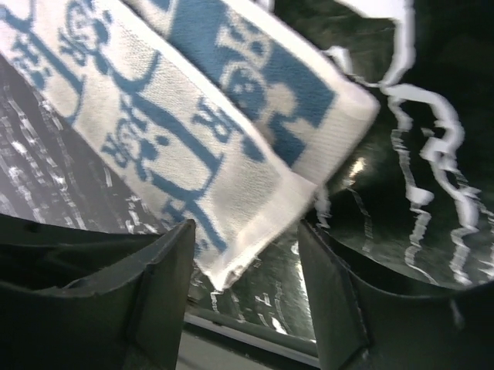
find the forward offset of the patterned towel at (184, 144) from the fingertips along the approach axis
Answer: 1.6 inches.
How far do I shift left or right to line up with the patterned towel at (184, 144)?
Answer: 1.3 inches to the left.
